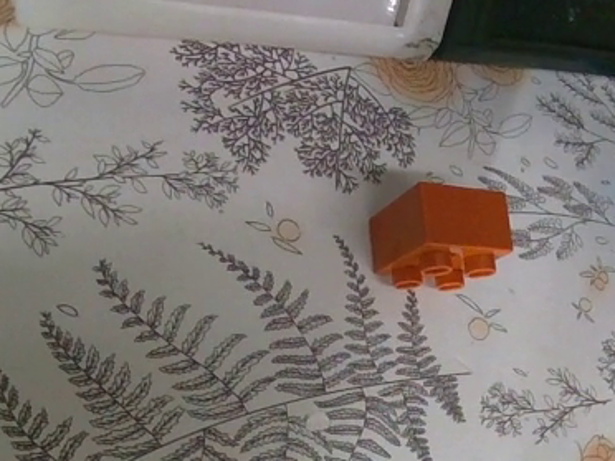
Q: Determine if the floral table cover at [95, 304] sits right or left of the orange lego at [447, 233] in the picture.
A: Left.
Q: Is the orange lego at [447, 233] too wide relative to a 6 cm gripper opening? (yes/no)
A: No.
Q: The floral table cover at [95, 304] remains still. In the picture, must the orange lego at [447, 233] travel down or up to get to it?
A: Down.
